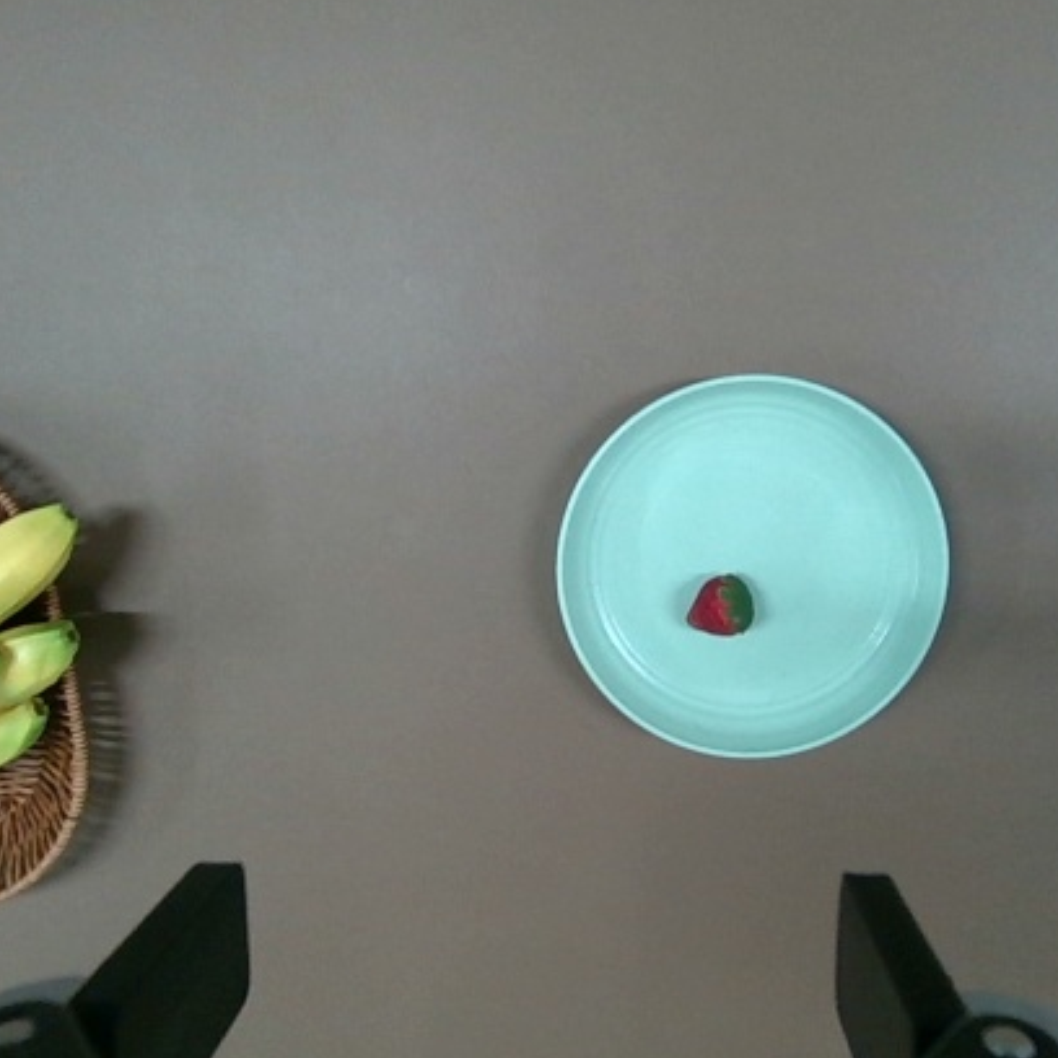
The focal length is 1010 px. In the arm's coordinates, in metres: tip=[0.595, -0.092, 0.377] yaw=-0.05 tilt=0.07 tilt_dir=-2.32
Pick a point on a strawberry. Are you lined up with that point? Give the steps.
Strawberry: at (722, 610)
Spot straight below the gripper: (619, 569)
Error right in the picture ≈ 0.053 m
Error up in the picture ≈ -0.016 m
Picture right, in the arm's axes = (cos(yaw), sin(yaw)) = (cos(-0.05), sin(-0.05)) = (0.999, -0.050)
Picture up, in the arm's axes = (-sin(yaw), cos(yaw)) = (0.050, 0.999)
Move = error right · picture right + error up · picture up = 0.053 · (0.999, -0.050) + (-0.016) · (0.050, 0.999) = (0.052, -0.019) m
Goal = tip + move = (0.595, -0.092) + (0.052, -0.019) = (0.647, -0.111) m
Length of the move = √(0.052² + (-0.019)²) = 0.055 m
Lined up (within 0.02 m)? 0.055 ≥ 0.02, so no
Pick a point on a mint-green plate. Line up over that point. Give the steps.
Mint-green plate: at (768, 481)
Spot straight below the gripper: (619, 569)
Error right in the picture ≈ 0.079 m
Error up in the picture ≈ 0.046 m
Picture right, in the arm's axes = (cos(yaw), sin(yaw)) = (cos(-0.05), sin(-0.05)) = (0.999, -0.050)
Picture up, in the arm's axes = (-sin(yaw), cos(yaw)) = (0.050, 0.999)
Move = error right · picture right + error up · picture up = 0.079 · (0.999, -0.050) + 0.046 · (0.050, 0.999) = (0.081, 0.042) m
Goal = tip + move = (0.595, -0.092) + (0.081, 0.042) = (0.676, -0.050) m
Length of the move = √(0.081² + 0.042²) = 0.091 m
Lined up before the move (within 0.02 m)? 0.091 ≥ 0.02, so no
